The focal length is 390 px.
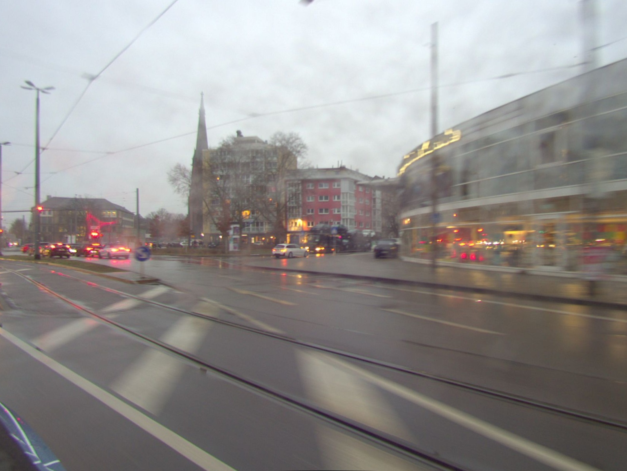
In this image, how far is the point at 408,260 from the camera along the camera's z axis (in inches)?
1045

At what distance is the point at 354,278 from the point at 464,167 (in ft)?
37.4

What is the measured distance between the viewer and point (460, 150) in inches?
811

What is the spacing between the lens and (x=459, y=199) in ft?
65.1

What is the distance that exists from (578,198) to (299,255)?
3023 cm

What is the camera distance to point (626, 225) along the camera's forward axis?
27.4 meters

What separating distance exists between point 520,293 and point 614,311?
267 centimetres

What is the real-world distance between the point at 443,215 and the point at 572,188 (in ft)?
21.3

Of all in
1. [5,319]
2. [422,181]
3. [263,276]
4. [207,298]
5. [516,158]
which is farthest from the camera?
[422,181]

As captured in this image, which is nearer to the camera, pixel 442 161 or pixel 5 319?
pixel 5 319

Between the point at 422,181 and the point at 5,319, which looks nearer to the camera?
the point at 5,319

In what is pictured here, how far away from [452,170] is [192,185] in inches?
2513

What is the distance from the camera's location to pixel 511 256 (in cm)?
1687

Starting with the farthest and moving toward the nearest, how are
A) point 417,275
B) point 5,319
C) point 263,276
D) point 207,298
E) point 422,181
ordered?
point 422,181
point 263,276
point 417,275
point 207,298
point 5,319

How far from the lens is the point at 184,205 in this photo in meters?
68.3

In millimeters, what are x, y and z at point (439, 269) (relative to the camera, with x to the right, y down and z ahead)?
(6139, 1614, 18731)

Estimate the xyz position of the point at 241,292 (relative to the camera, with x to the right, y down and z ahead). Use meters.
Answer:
(-2.14, 1.67, 11.88)

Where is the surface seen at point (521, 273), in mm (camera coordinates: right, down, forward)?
(8548, 1507, 15682)

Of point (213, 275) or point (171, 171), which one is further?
point (171, 171)

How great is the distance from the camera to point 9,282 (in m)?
15.8

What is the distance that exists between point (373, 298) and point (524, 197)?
9.43 m

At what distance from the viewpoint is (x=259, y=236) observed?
75.5 m

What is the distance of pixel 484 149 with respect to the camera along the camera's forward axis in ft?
64.4
